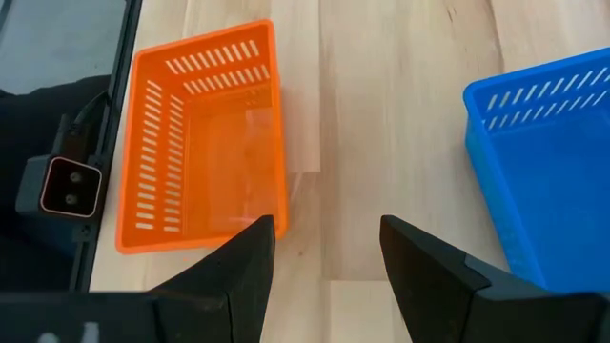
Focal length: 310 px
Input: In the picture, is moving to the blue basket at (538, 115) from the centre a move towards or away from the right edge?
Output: towards
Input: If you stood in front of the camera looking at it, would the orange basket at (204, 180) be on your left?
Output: no
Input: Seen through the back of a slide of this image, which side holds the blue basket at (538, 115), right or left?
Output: left
